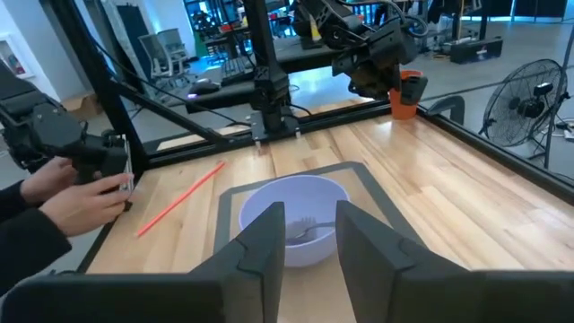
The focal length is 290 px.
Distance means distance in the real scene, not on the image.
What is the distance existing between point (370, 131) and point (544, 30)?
5589mm

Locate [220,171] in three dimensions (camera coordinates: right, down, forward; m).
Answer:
(-0.150, 0.018, 0.676)

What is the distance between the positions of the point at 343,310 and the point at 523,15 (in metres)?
6.48

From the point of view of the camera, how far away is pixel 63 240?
0.40m

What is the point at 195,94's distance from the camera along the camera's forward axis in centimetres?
109.2

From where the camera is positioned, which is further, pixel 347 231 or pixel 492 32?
pixel 492 32

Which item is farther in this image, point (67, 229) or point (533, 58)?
point (533, 58)

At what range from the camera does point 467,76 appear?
3339 millimetres

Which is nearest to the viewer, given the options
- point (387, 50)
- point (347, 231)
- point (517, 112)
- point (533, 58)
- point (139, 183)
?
point (347, 231)

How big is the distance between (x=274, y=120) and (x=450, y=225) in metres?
0.47

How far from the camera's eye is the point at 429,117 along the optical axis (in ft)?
2.28

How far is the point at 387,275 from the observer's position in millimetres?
65

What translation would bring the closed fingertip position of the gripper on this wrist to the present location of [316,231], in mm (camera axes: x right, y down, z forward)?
(35, 80, 312)

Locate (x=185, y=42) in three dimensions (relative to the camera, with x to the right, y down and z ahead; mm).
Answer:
(-1759, -2141, 5123)

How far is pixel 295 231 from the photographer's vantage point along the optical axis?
42.0 centimetres

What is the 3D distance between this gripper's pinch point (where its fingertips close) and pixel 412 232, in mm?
353

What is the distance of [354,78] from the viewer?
0.58 m

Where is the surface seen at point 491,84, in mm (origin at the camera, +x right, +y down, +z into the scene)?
(2157, -828, 3019)

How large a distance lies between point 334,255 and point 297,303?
0.09 m

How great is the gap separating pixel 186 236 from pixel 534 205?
0.53 meters

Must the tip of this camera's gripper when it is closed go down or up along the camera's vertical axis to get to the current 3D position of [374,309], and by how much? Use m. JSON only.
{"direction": "down", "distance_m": 0.018}

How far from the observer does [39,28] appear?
160.31 inches

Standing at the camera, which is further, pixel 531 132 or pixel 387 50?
pixel 531 132

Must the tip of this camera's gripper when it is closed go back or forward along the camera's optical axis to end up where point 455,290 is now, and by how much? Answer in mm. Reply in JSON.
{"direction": "back", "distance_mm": 66}

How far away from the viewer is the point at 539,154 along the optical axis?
1822 millimetres

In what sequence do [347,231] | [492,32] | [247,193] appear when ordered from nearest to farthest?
1. [347,231]
2. [247,193]
3. [492,32]

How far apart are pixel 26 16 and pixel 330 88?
13.713 feet
